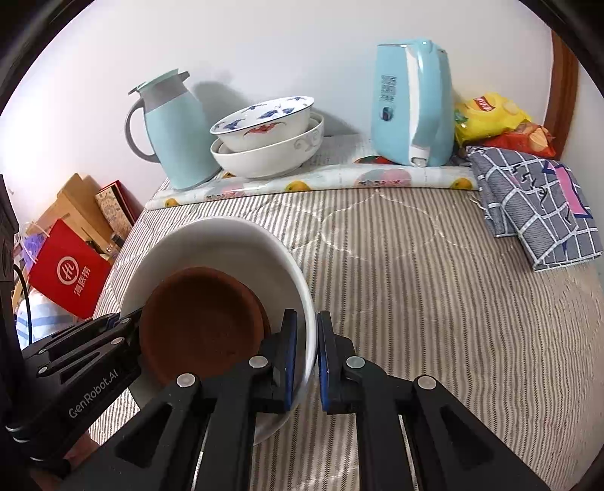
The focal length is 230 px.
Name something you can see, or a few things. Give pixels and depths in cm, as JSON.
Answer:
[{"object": "brown bowl", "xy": [200, 321], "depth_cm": 12.0}]

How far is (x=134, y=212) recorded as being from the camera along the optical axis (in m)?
0.67

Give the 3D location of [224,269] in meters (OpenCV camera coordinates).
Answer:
(-0.052, 0.007, 0.140)

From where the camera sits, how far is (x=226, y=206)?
35.2cm

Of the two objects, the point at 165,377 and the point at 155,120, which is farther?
the point at 155,120

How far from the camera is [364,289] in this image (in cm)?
23.1

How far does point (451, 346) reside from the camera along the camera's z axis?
0.18m

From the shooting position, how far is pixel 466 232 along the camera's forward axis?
245mm

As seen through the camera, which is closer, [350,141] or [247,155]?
[247,155]

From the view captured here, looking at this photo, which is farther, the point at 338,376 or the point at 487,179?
the point at 487,179

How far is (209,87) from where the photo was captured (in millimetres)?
357

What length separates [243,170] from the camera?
318mm

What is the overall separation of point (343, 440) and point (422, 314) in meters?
0.14

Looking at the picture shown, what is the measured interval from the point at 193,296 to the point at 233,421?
0.08 meters

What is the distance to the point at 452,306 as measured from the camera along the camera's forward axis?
19.9cm

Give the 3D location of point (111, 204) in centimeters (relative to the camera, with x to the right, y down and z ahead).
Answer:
(-67.6, -18.3, 57.5)

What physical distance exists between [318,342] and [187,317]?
0.08 m

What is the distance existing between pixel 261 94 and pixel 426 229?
0.40 metres
